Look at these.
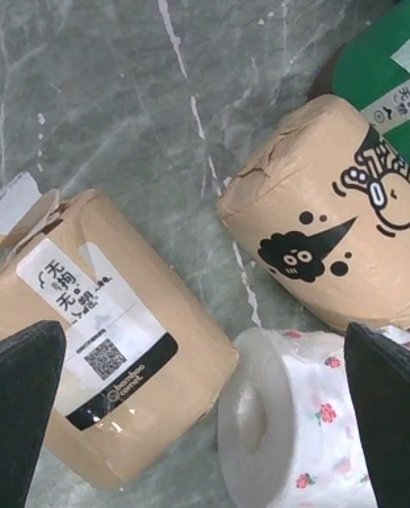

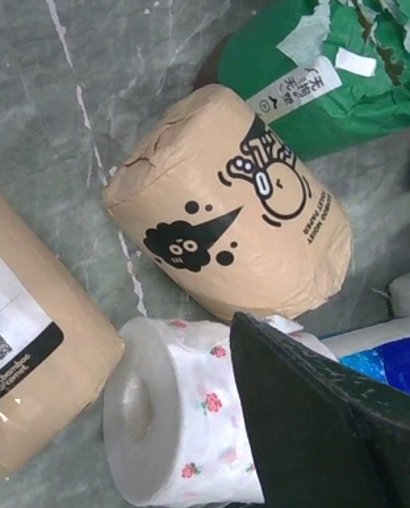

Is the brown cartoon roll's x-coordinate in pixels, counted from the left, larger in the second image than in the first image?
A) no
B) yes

A

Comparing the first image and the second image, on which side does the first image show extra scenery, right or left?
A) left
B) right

A

